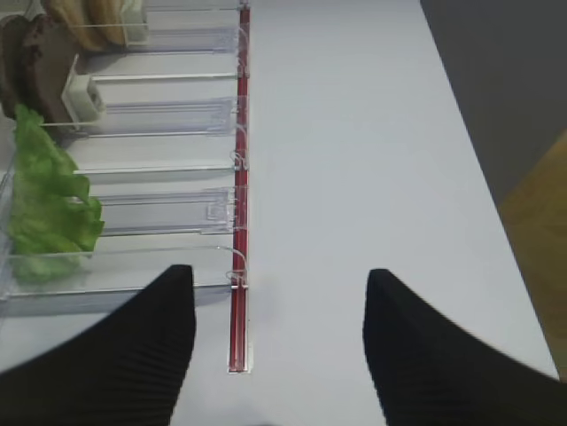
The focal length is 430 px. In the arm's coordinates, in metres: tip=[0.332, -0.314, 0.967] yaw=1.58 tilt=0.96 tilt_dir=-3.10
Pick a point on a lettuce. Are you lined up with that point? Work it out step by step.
Lettuce: pixel (56, 216)
Where the gripper would land if lowered straight down: (295, 395)
Gap right in the picture ~ -0.150 m
Gap up in the picture ~ 0.097 m
Picture right, in the arm's axes = (cos(yaw), sin(yaw)) = (cos(1.58), sin(1.58)) = (-0.009, 1.000)
Picture up, in the arm's axes = (-sin(yaw), cos(yaw)) = (-1.000, -0.009)
Move = gap right * picture right + gap up * picture up = -0.150 * (-0.009, 1.000) + 0.097 * (-1.000, -0.009) = (-0.096, -0.151) m
New position = tip + move = (0.332, -0.314) + (-0.096, -0.151) = (0.236, -0.465) m
Distance to move = sqrt((-0.096)**2 + (-0.151)**2) = 0.179 m
Lined up (within 0.02 m)? 0.179 >= 0.02, so no
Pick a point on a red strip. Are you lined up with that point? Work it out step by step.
Red strip: pixel (236, 366)
Where the gripper would land if lowered straight down: (295, 395)
Gap right in the picture ~ -0.037 m
Gap up in the picture ~ 0.016 m
Picture right, in the arm's axes = (cos(yaw), sin(yaw)) = (cos(1.58), sin(1.58)) = (-0.009, 1.000)
Picture up, in the arm's axes = (-sin(yaw), cos(yaw)) = (-1.000, -0.009)
Move = gap right * picture right + gap up * picture up = -0.037 * (-0.009, 1.000) + 0.016 * (-1.000, -0.009) = (-0.016, -0.037) m
New position = tip + move = (0.332, -0.314) + (-0.016, -0.037) = (0.316, -0.351) m
Distance to move = sqrt((-0.016)**2 + (-0.037)**2) = 0.040 m
Lined up (within 0.02 m)? 0.040 >= 0.02, so no
